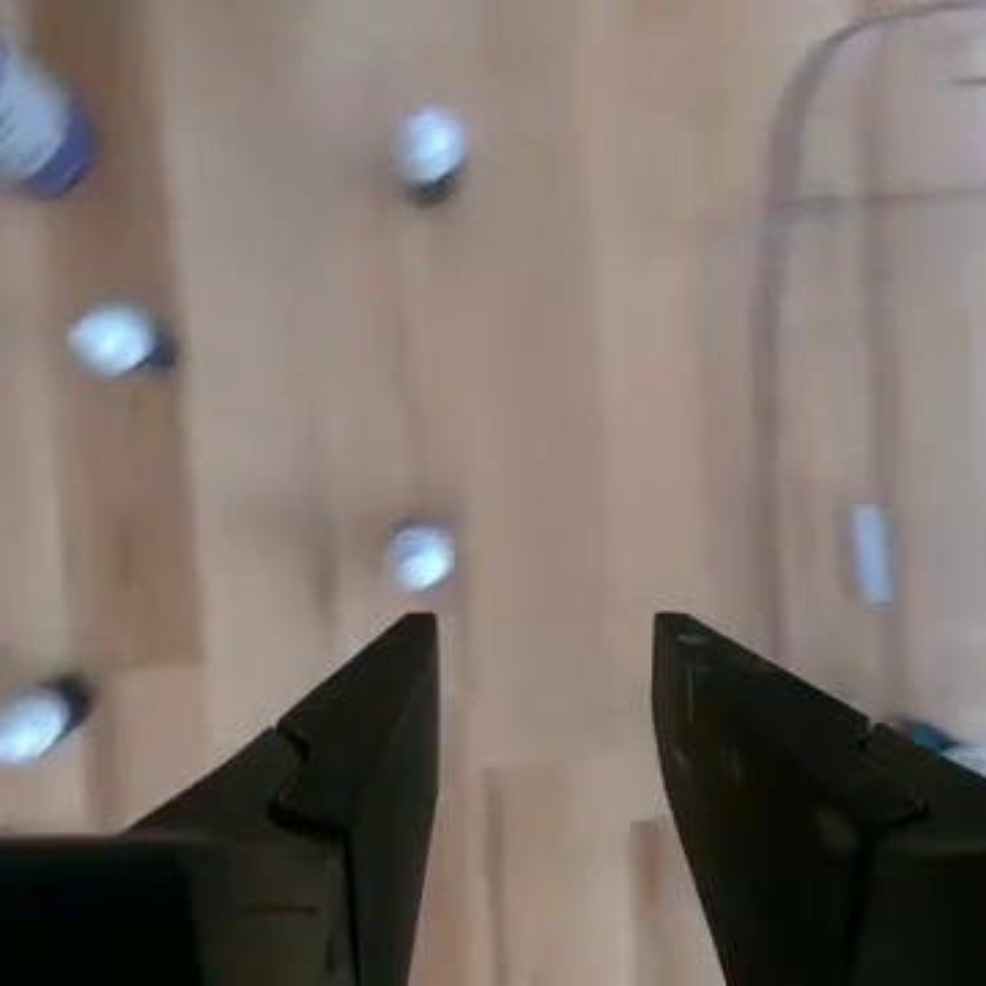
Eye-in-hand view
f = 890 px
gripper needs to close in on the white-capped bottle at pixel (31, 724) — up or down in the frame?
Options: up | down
down
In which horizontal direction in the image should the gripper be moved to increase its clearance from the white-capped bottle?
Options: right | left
right
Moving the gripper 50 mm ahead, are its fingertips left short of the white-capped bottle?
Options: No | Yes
Yes
